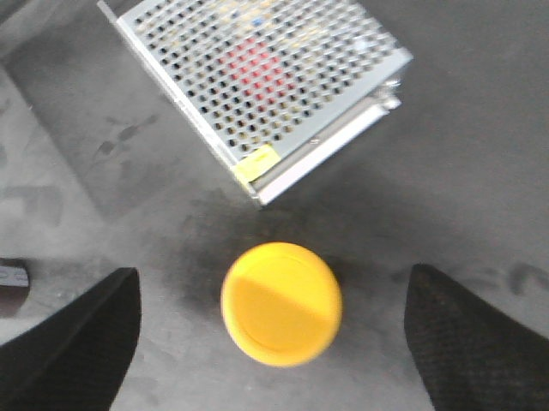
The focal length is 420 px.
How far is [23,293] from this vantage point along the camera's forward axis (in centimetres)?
21.1

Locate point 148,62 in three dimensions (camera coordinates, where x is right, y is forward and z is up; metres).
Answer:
(-0.063, 0.211, 0.065)

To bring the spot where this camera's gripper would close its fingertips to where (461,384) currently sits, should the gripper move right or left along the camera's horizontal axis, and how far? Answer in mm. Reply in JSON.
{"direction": "right", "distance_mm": 40}

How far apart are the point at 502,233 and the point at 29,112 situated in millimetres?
270

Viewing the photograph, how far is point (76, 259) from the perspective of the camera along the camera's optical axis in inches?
8.77

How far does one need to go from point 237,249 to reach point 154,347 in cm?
6.2

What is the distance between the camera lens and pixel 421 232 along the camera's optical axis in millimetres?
223

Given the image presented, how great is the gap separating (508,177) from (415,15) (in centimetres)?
11.1

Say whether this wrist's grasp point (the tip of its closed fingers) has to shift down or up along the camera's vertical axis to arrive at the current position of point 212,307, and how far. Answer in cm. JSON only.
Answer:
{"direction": "down", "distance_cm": 2.9}

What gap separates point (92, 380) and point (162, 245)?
0.443ft

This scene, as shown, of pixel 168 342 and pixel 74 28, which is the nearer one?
pixel 168 342

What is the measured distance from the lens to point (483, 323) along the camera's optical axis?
0.284 feet

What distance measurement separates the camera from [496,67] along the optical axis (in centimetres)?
24.7

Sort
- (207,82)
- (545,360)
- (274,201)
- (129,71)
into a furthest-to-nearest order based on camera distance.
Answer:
1. (129,71)
2. (274,201)
3. (207,82)
4. (545,360)

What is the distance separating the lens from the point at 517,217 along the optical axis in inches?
8.80

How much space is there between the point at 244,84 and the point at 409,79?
3.96 inches

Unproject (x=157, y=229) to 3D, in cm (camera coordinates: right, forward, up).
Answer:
(-6.3, 22.6, -2.0)

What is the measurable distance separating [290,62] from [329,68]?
19 millimetres

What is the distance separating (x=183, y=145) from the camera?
239 millimetres

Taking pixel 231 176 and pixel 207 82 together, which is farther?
pixel 231 176

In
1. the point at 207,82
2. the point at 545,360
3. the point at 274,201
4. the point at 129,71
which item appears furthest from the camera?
the point at 129,71

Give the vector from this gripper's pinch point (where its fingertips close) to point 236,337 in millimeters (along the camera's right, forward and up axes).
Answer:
(-13, 21, -19)

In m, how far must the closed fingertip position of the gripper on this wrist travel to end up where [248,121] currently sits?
0.103

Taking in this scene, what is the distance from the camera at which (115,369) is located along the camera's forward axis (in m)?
0.102

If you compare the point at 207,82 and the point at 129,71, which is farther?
the point at 129,71

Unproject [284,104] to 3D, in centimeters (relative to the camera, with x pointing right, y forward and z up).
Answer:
(0.5, 20.4, 4.2)

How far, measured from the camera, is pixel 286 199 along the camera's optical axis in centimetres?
22.8
